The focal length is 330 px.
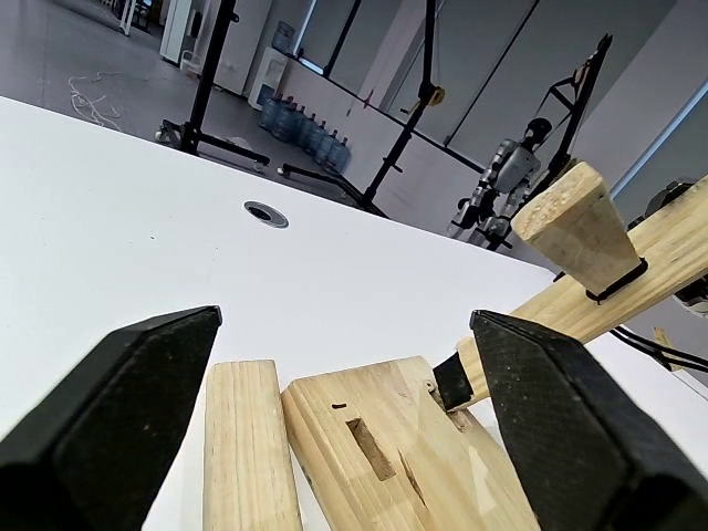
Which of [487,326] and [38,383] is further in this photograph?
[38,383]

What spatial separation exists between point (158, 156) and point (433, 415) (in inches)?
16.29

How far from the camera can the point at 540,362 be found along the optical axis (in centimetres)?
6.8

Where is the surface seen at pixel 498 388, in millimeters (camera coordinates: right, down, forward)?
(36, 25, 85)

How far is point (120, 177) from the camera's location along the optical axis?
0.324 metres

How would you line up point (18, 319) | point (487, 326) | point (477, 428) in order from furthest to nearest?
point (477, 428)
point (18, 319)
point (487, 326)

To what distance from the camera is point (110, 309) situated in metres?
0.204

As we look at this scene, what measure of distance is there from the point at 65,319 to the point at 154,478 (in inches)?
6.62

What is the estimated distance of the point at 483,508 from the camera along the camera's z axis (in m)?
0.185

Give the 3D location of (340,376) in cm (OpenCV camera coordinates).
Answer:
(-0.9, 5.5, 21.3)

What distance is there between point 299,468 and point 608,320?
0.595ft

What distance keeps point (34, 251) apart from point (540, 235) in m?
0.285

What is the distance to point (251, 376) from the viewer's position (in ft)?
0.614

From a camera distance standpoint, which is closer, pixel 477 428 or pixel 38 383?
pixel 38 383

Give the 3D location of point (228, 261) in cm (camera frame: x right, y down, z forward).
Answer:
(-11.4, -2.6, 30.4)

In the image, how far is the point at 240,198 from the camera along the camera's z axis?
16.72 inches

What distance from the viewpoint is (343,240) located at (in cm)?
48.4

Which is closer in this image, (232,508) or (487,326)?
(487,326)

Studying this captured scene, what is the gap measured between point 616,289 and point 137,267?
0.987ft

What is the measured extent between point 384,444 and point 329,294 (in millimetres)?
185

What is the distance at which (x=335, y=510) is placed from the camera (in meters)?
0.159

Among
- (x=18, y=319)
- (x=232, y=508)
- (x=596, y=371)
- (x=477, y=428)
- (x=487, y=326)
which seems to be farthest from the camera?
(x=477, y=428)

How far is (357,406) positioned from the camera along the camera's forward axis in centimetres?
19.9
